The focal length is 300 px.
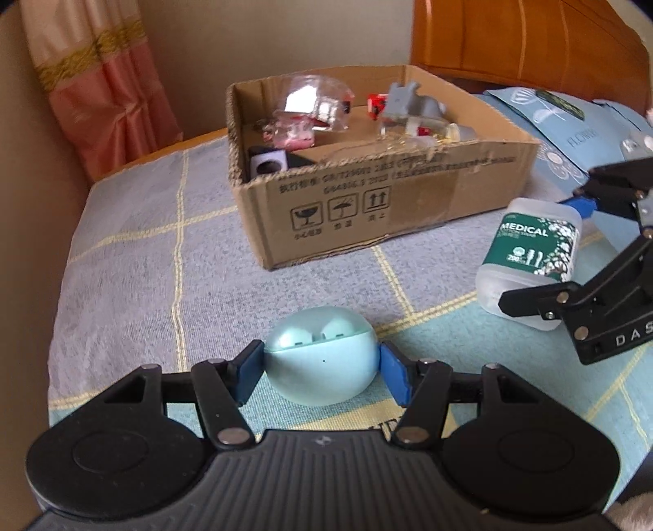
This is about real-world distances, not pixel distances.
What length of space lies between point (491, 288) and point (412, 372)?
0.097m

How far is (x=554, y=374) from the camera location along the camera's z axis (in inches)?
6.24

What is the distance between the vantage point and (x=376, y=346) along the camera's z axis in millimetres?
141

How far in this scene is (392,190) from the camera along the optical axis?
19.5 centimetres

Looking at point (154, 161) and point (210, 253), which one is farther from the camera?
point (154, 161)

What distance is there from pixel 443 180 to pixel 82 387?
0.303m

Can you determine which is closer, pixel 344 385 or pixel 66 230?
pixel 344 385

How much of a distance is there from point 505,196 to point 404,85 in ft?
0.805

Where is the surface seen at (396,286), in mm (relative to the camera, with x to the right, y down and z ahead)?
(52, 9, 210)

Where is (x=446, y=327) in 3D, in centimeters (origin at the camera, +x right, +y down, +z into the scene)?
(8.1, 3.5, 18.8)

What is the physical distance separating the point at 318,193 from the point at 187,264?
0.404 feet

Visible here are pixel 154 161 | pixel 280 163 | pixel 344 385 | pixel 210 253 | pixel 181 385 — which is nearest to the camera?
pixel 181 385

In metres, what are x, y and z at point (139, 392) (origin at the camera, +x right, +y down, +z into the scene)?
(-0.057, 0.037, 0.077)

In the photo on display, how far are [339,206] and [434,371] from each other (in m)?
0.127

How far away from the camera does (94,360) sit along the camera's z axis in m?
0.170

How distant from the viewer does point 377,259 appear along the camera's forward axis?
225 mm

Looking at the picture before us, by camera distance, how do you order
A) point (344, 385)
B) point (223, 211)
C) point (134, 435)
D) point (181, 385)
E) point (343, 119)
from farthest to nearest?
point (343, 119) > point (223, 211) > point (344, 385) > point (181, 385) > point (134, 435)

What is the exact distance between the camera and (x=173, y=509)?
0.036 m

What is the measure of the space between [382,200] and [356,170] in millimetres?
35

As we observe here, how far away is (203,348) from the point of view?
0.185 meters

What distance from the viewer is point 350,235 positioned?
8.60 inches

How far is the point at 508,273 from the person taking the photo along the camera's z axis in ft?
0.511
